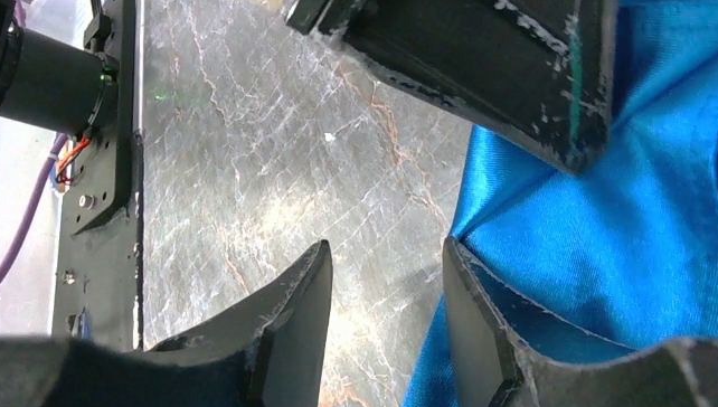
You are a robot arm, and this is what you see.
depth of the surface at (200, 27)
A: 0.311 meters B: 0.174 meters
A
I'm trying to tell which is farther from the camera, the surface at (712, 351) or the surface at (168, 133).
A: the surface at (712, 351) B: the surface at (168, 133)
B
Give me the range from the camera to the surface at (0, 158).
A: 1.213 meters B: 0.569 meters
B
How far are the surface at (38, 327) and the surface at (200, 27) from each other?
A: 0.259 meters B: 0.169 meters
A
Please verify whether the lens is less than 0.2 meters from the surface at (693, 308).
A: Yes B: No
A
Find the real distance, not the image one, between the surface at (168, 133) and the surface at (0, 158).
A: 0.219 meters B: 0.383 meters
B
camera to the surface at (38, 327) distance pls
A: 0.200 meters B: 0.381 meters
B
Let me know whether the surface at (402, 215) is farther from the camera than 0.096 meters.
A: Yes B: No
A
